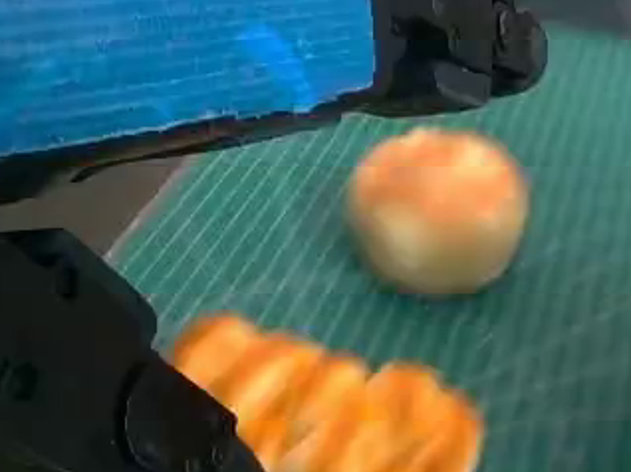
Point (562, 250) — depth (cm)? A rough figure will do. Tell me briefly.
In camera coordinates, point (562, 250) has a depth of 35 cm.
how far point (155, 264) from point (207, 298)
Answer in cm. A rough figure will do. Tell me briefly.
The distance from point (155, 264) to point (207, 298) is 3 cm.
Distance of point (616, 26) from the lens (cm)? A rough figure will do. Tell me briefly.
Seen from the camera, point (616, 26) lies at a depth of 151 cm.
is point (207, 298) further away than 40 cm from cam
No
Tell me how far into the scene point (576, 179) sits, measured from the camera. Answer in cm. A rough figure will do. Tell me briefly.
Point (576, 179) is at a depth of 39 cm.
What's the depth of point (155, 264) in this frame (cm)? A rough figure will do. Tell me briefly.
The camera sees point (155, 264) at a depth of 35 cm.
